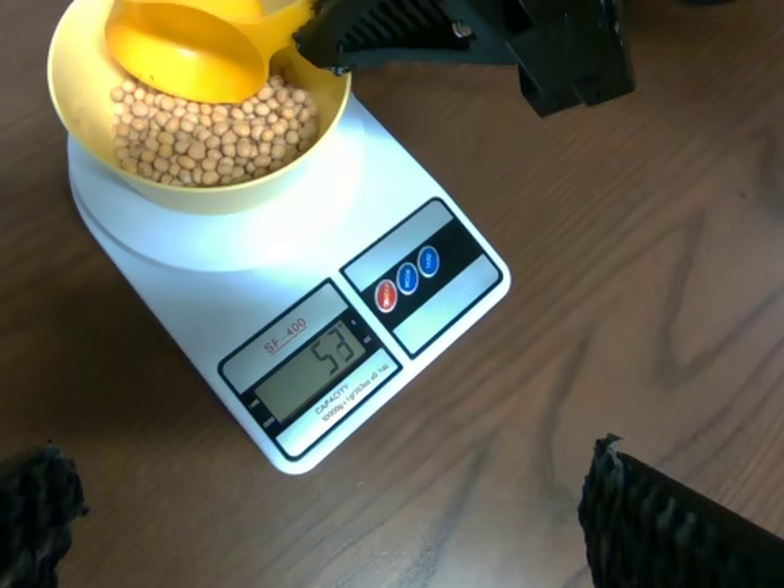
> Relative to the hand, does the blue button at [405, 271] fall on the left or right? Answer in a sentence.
The side of the gripper that the blue button at [405, 271] is on is the right.
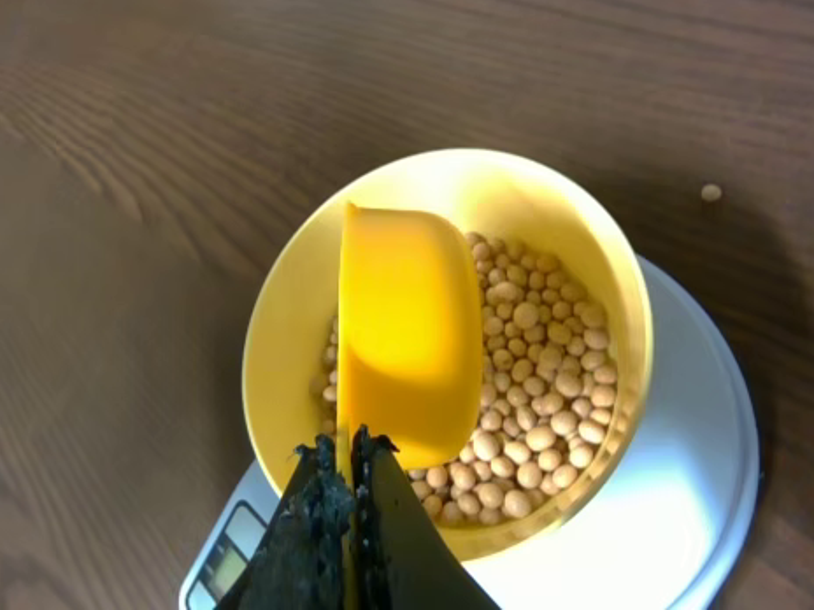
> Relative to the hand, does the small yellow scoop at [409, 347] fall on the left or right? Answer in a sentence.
The side of the gripper that the small yellow scoop at [409, 347] is on is the right.
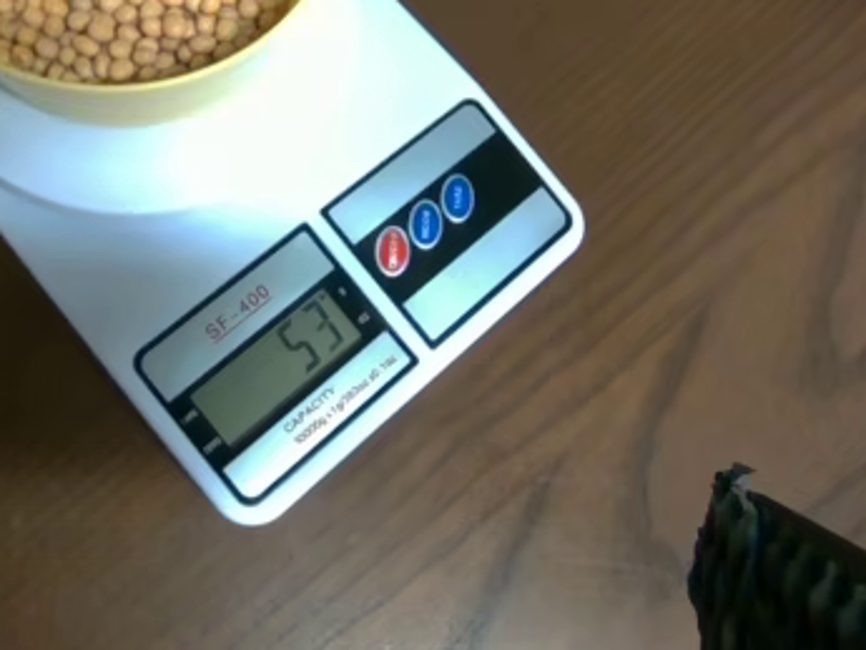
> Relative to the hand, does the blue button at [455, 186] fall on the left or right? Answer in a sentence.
The side of the gripper that the blue button at [455, 186] is on is the right.
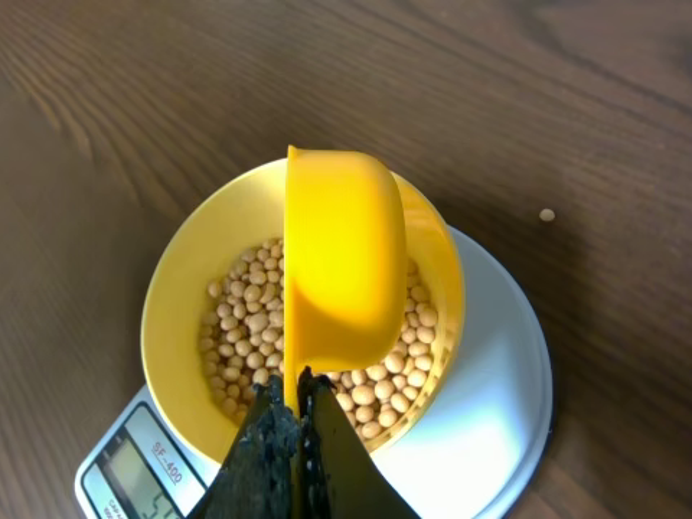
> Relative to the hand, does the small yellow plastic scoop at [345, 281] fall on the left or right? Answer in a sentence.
The side of the gripper that the small yellow plastic scoop at [345, 281] is on is the right.
